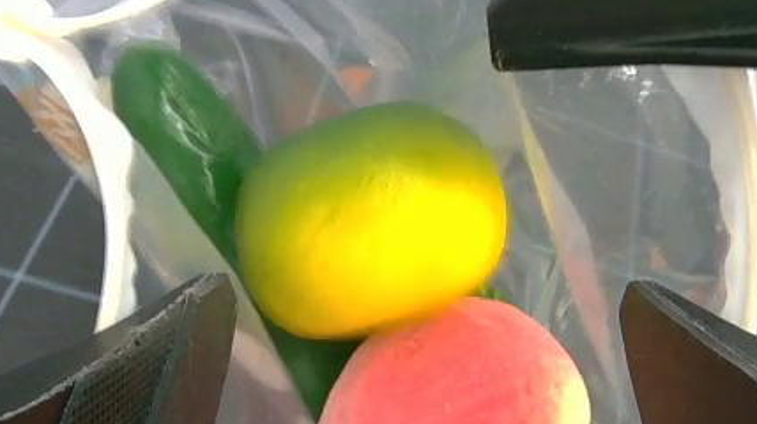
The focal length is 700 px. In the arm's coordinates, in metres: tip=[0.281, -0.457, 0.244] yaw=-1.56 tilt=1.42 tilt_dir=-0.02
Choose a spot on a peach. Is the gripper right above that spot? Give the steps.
Peach: at (455, 421)
Going straight down, the gripper lands at: (402, 348)
Gap right in the picture ≈ 0.013 m
Gap up in the picture ≈ -0.019 m
Picture right, in the arm's axes = (cos(yaw), sin(yaw)) = (cos(-1.56), sin(-1.56)) = (0.011, -1.000)
Picture up, in the arm's axes = (-sin(yaw), cos(yaw)) = (1.000, 0.011)
Move = gap right · picture right + gap up · picture up = 0.013 · (0.011, -1.000) + (-0.019) · (1.000, 0.011) = (-0.019, -0.013) m
New position = tip + move = (0.281, -0.457) + (-0.019, -0.013) = (0.262, -0.470) m
Length of the move = √((-0.019)² + (-0.013)²) = 0.023 m
Lined up (within 0.02 m)? 0.023 ≥ 0.02, so no
